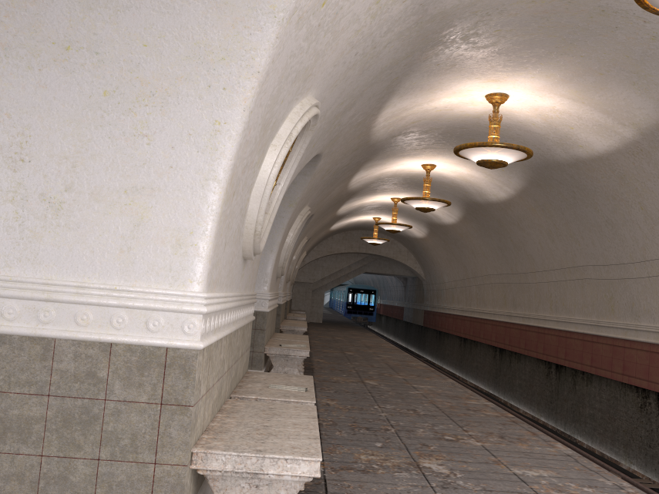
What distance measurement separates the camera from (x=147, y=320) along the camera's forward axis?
315 centimetres

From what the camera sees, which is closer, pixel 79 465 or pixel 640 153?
pixel 79 465

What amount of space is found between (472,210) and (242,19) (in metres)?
13.8

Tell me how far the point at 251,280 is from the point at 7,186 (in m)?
2.89

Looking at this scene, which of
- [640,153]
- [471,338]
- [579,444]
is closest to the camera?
[640,153]

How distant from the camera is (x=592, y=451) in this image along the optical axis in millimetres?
11552

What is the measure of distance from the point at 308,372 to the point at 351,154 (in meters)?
3.56

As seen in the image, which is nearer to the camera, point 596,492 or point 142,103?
point 142,103

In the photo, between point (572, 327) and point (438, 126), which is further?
point (572, 327)

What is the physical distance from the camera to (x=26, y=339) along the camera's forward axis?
3122mm

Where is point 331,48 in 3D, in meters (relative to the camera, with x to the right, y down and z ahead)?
(0.01, -1.23, 4.27)

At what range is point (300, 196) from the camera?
349 inches

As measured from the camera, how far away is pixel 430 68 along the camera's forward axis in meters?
7.22

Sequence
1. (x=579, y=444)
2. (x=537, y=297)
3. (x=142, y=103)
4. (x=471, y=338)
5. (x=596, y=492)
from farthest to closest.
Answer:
(x=471, y=338) → (x=537, y=297) → (x=579, y=444) → (x=596, y=492) → (x=142, y=103)

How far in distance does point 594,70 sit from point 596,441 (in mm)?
6956

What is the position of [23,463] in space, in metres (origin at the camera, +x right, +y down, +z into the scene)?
(-1.36, 0.97, 3.08)

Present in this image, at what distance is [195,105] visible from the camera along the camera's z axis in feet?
10.1

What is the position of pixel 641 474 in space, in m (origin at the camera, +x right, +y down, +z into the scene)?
(4.57, 3.33, 9.86)

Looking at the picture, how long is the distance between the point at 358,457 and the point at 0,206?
3.41m

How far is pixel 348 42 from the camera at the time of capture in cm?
456

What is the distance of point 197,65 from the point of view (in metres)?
3.02

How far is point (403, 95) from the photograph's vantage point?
7.89 metres

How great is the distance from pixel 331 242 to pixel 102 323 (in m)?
24.8
